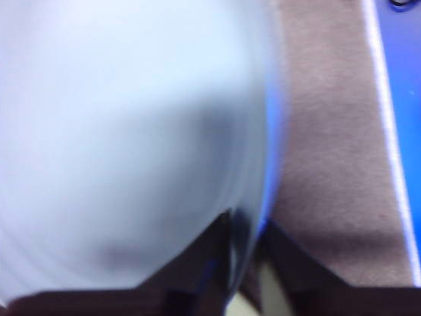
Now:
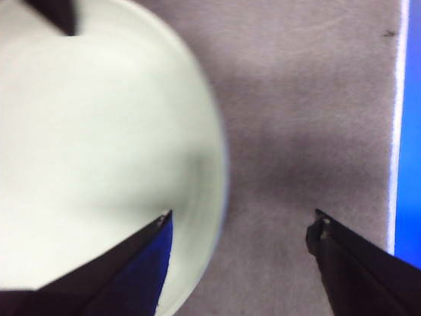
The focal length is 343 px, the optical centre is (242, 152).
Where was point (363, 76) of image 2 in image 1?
[331, 52]
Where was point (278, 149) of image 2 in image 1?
hidden
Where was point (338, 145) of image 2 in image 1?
[319, 144]
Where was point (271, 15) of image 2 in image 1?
hidden
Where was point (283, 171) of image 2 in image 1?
hidden
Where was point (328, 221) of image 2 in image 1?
on the gripper
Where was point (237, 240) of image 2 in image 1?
hidden
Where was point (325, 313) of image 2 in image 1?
out of view
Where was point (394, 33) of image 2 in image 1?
out of view
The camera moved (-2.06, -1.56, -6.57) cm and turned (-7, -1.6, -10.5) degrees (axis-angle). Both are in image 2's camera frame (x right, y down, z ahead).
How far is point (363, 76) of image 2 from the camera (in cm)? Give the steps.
Same point in image 1: (331, 52)
Lens distortion: small
Without the rotation = (331, 52) rotated by (7, 1.6, 10.5) degrees = (367, 24)
Disparity in y = 24 - 76 = -52 px
Pixels from centre = 24 - 152 = -128 px
Depth = (focal length * move down - pixels from centre * move ahead) / disparity = (343 * (-1.56) - (-128) * (-6.57)) / (-52) = (-535.08 - 840.96) / (-52) = -1376.04 / (-52) = 26.5 cm
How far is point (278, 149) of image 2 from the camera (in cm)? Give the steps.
Same point in image 1: hidden, so can't triangulate
Depth by eye ~ 30.0 cm
